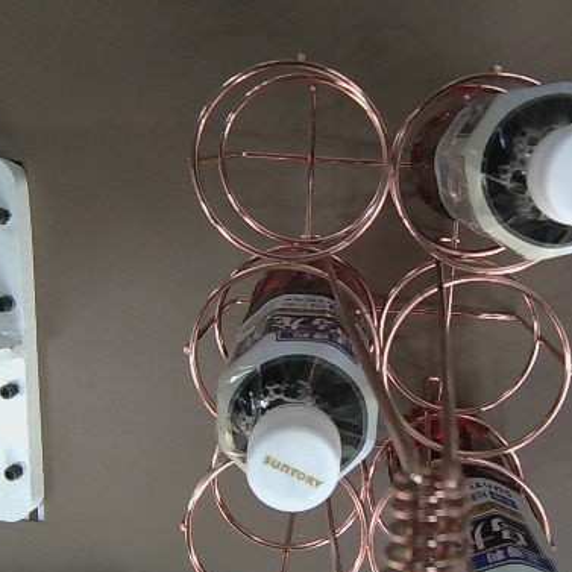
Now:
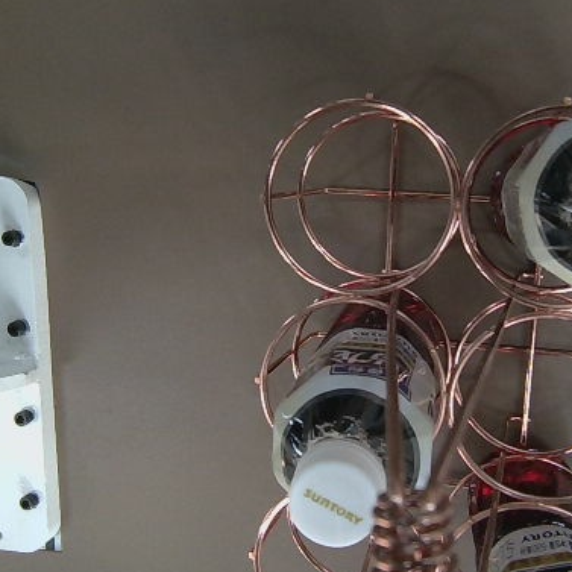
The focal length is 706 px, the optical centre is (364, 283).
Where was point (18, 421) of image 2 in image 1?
[3, 393]
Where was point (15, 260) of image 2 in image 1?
[2, 237]
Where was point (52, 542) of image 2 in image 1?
[35, 512]
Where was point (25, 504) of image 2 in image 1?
[9, 475]
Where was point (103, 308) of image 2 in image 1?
[87, 286]
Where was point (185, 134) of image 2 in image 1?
[168, 118]
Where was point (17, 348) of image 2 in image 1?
[3, 323]
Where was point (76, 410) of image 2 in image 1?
[60, 384]
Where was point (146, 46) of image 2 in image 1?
[131, 32]
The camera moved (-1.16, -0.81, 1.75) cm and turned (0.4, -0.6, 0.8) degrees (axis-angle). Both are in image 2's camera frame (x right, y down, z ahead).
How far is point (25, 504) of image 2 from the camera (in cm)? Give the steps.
Same point in image 1: (9, 475)
Lens distortion: small
Without the rotation = (9, 475) rotated by (-0.4, 0.6, -0.8) degrees = (20, 484)
Shift in y = 484 - 504 = -20 px
Pixels from centre = 484 - 283 = 201 px
Depth = (focal length × move down - pixels from centre × move ahead) / shift = (706 × (-0.81) - 201 × 1.75) / (-20) = (-571.86 - 351.75) / (-20) = -923.61 / (-20) = 46.2 cm
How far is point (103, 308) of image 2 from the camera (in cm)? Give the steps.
Same point in image 1: (87, 286)
Lens distortion: small
Without the rotation = (87, 286) rotated by (-0.4, 0.6, -0.8) degrees = (96, 295)
Shift in y = 295 - 308 = -13 px
Pixels from centre = 295 - 283 = 12 px
Depth = (focal length × move down - pixels from centre × move ahead) / shift = (706 × (-0.81) - 12 × 1.75) / (-13) = (-571.86 - 21) / (-13) = -592.86 / (-13) = 45.6 cm
